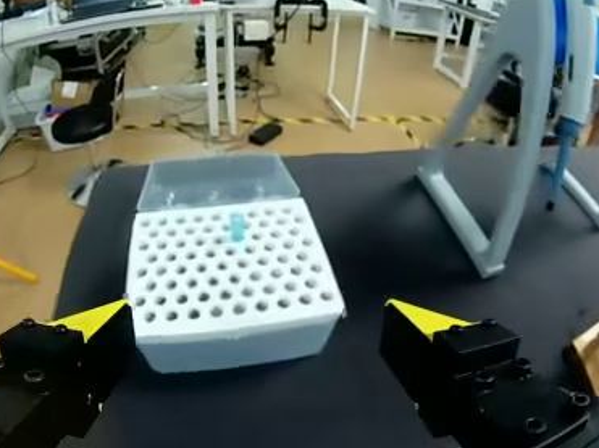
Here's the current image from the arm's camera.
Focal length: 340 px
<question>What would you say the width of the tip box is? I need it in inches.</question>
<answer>Approximately 5.2 inches.</answer>
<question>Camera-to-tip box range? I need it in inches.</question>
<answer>Approximately 8.3 inches.</answer>
